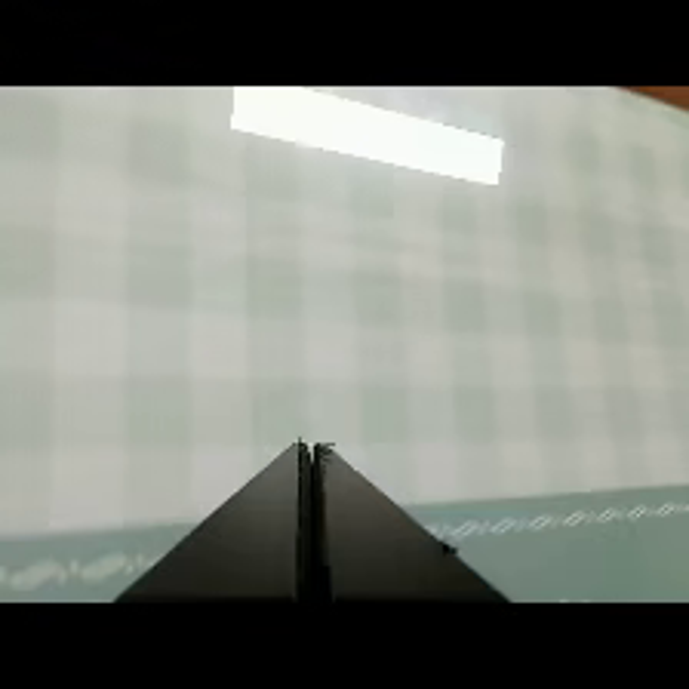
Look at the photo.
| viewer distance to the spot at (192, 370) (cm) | 44 |
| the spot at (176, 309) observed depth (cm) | 44 |
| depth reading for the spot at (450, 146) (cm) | 59 |
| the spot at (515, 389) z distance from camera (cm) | 56 |
